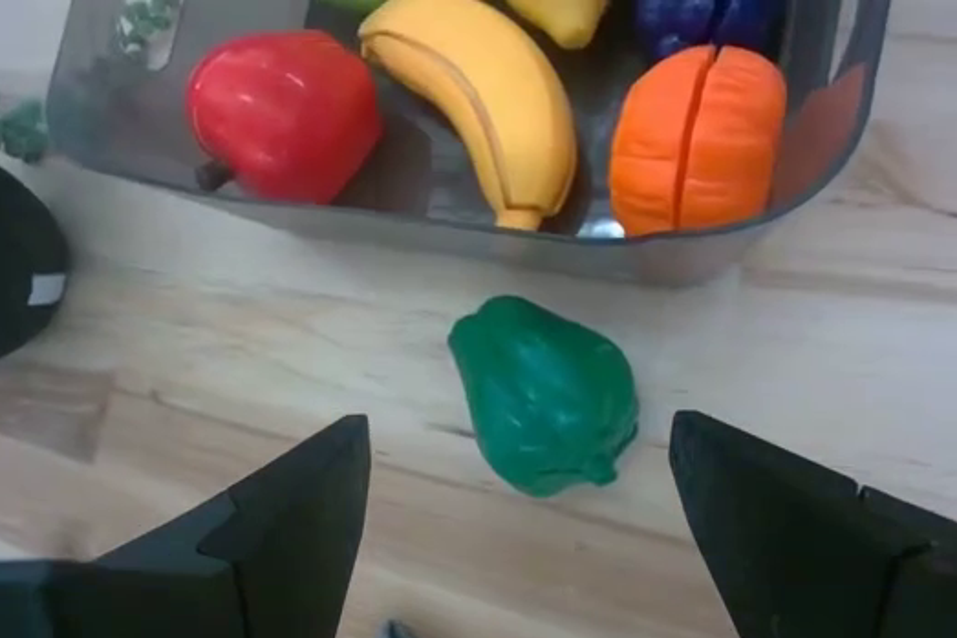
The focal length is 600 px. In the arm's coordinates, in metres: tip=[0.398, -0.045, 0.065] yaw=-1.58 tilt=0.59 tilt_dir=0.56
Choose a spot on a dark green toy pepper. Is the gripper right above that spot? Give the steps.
Dark green toy pepper: pixel (546, 373)
Going straight down, the gripper lands at: (559, 429)
Error right in the image ≈ -0.003 m
Error up in the image ≈ 0.014 m
Image right, in the arm's axes = (cos(yaw), sin(yaw)) = (cos(-1.58), sin(-1.58)) = (-0.009, -1.000)
Image up, in the arm's axes = (-sin(yaw), cos(yaw)) = (1.000, -0.009)
Move = error right × image right + error up × image up = -0.003 × (-0.009, -1.000) + 0.014 × (1.000, -0.009) = (0.014, 0.003) m
New position = tip + move = (0.398, -0.045) + (0.014, 0.003) = (0.412, -0.042) m
Distance to move = √(0.014² + 0.003²) = 0.014 m
Lined up (within 0.02 m)? 0.014 < 0.02, so yes
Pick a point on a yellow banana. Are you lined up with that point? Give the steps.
Yellow banana: pixel (452, 48)
Going straight down, the gripper lands at: (559, 429)
Error right in the image ≈ -0.031 m
Error up in the image ≈ 0.110 m
Image right, in the arm's axes = (cos(yaw), sin(yaw)) = (cos(-1.58), sin(-1.58)) = (-0.009, -1.000)
Image up, in the arm's axes = (-sin(yaw), cos(yaw)) = (1.000, -0.009)
Move = error right × image right + error up × image up = -0.031 × (-0.009, -1.000) + 0.110 × (1.000, -0.009) = (0.110, 0.030) m
New position = tip + move = (0.398, -0.045) + (0.110, 0.030) = (0.508, -0.015) m
Distance to move = √(0.110² + 0.030²) = 0.114 m
Lined up (within 0.02 m)? 0.114 ≥ 0.02, so no
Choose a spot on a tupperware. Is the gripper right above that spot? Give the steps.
Tupperware: pixel (94, 121)
Going straight down, the gripper lands at: (559, 429)
Error right in the image ≈ -0.126 m
Error up in the image ≈ 0.086 m
Image right, in the arm's axes = (cos(yaw), sin(yaw)) = (cos(-1.58), sin(-1.58)) = (-0.009, -1.000)
Image up, in the arm's axes = (-sin(yaw), cos(yaw)) = (1.000, -0.009)
Move = error right × image right + error up × image up = -0.126 × (-0.009, -1.000) + 0.086 × (1.000, -0.009) = (0.087, 0.125) m
New position = tip + move = (0.398, -0.045) + (0.087, 0.125) = (0.485, 0.080) m
Distance to move = √(0.087² + 0.125²) = 0.152 m
Lined up (within 0.02 m)? 0.152 ≥ 0.02, so no
